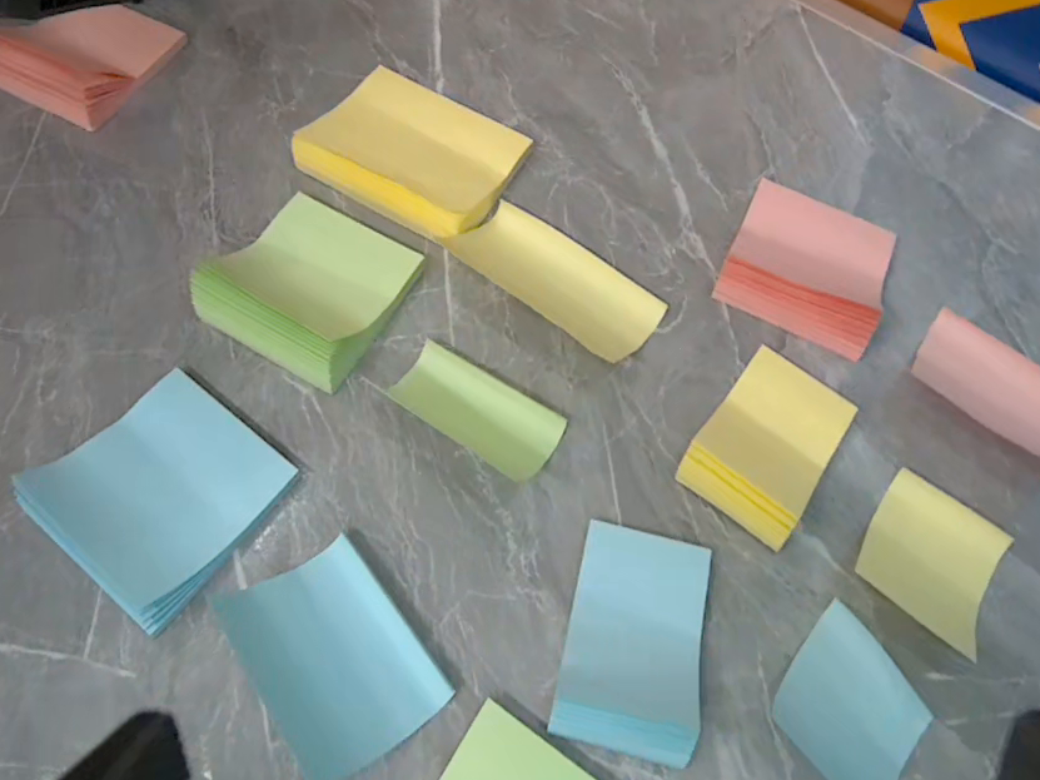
Is the breadth of the small blue sheet at <631, 661> smaller than 2 cm? Return JSON.
=> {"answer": false}
Depth-wise, which is further back, the pink page at <973, 369> or the small blue sheet at <631, 661>? Return JSON.
=> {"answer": "pink page"}
